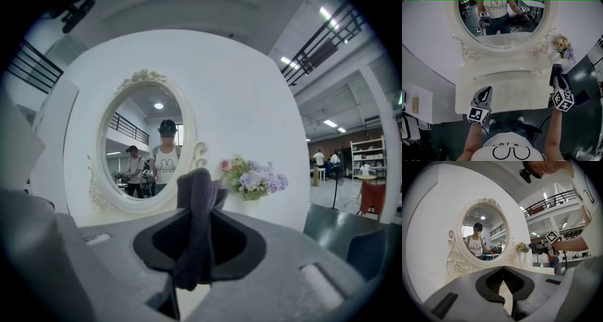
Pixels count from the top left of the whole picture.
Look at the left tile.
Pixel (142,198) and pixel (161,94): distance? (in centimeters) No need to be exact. approximately 52 centimeters
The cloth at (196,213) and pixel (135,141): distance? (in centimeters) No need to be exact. approximately 45 centimeters
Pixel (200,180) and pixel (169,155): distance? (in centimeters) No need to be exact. approximately 32 centimeters
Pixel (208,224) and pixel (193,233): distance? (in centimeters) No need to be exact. approximately 2 centimeters
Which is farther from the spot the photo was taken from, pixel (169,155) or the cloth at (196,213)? pixel (169,155)
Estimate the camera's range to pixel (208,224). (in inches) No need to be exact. approximately 4 inches
